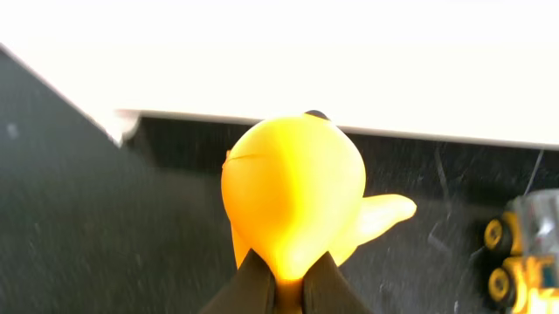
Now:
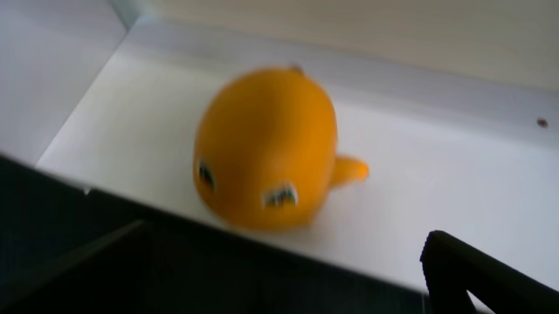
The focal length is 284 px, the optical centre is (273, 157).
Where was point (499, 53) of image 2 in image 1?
out of view
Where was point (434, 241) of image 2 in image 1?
on the gripper
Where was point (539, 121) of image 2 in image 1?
out of view
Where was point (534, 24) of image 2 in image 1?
out of view
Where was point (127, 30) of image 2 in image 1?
out of view
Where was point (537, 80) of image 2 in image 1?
out of view
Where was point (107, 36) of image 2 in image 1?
out of view
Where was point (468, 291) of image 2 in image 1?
on the gripper
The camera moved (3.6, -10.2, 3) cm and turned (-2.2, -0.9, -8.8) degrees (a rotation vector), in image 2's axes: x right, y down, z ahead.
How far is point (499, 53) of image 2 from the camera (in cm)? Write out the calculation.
In image 1: out of view, so can't triangulate
Estimated depth ≈ 23.7 cm
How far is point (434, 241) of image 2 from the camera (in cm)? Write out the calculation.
In image 1: it moves with the camera, so can't triangulate
Estimated depth ≈ 9.2 cm
